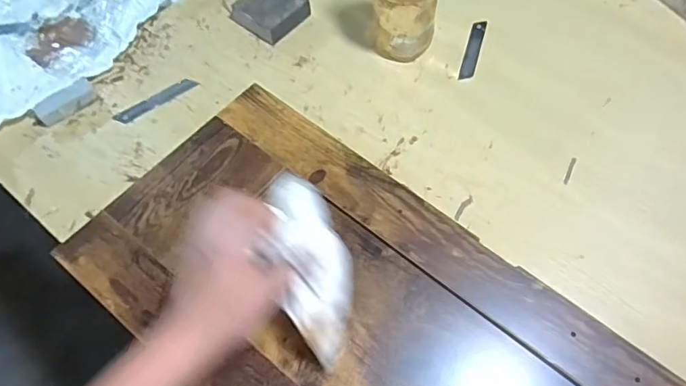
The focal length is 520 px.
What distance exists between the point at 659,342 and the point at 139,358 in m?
0.46

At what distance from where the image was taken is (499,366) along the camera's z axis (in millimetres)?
445

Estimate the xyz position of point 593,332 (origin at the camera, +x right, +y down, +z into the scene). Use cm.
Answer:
(22.8, 12.6, 44.7)

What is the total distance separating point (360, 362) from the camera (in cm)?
45.8

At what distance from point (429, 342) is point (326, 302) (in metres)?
0.11

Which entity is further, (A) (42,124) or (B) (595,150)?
(A) (42,124)

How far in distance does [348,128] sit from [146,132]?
22.9cm

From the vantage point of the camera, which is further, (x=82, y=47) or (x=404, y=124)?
(x=82, y=47)

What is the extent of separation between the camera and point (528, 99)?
59.5 centimetres

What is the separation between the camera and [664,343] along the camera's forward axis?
0.47m

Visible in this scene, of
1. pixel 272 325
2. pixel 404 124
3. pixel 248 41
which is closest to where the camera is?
pixel 272 325

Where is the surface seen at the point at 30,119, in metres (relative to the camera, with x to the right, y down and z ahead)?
(-0.350, -0.081, 0.618)

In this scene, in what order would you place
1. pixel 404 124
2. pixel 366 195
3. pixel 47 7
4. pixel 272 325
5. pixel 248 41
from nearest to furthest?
1. pixel 272 325
2. pixel 366 195
3. pixel 404 124
4. pixel 248 41
5. pixel 47 7

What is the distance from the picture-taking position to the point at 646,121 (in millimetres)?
569

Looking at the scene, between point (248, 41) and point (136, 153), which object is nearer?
point (136, 153)

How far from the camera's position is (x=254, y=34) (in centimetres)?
66.4

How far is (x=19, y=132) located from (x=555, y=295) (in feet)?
1.97

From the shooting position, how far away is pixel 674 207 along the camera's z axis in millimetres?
514

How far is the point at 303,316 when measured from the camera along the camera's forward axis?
417mm

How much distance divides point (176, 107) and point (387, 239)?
0.30 m

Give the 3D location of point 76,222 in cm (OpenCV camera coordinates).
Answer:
(-27.2, 3.1, 55.5)

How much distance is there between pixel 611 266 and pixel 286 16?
0.47m

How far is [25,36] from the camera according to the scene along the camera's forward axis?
714 millimetres
